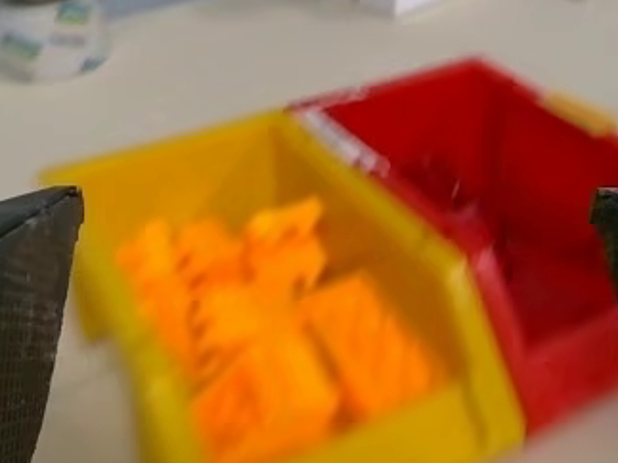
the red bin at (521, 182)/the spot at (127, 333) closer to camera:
the spot at (127, 333)
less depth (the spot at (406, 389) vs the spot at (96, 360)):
the spot at (406, 389)
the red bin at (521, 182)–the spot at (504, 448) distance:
160 mm
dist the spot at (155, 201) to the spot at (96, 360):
74 mm
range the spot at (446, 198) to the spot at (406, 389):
120 mm
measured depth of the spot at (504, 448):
267 mm
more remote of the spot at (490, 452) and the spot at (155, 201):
the spot at (155, 201)
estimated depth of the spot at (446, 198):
368 mm
